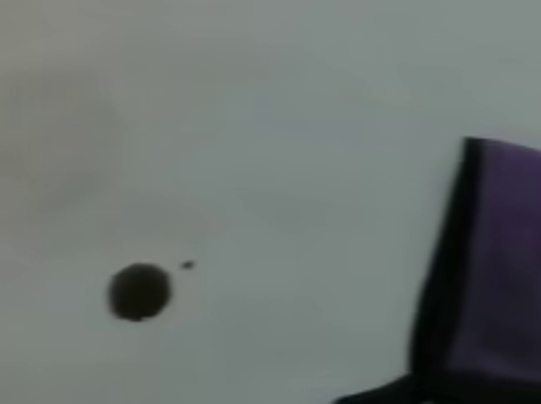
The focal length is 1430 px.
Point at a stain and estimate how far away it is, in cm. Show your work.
Pixel: (137, 290)
Opposite edges: (109, 292), (170, 292)
Apparent span = 170 - 109 = 61 px
True span ≈ 2.5 cm
Distance = focal length · true span / apparent span = 1430 · 2.5 / 61 = 58.6 cm
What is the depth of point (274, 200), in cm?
60.0
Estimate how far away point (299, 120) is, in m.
0.62
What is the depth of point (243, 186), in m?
0.60
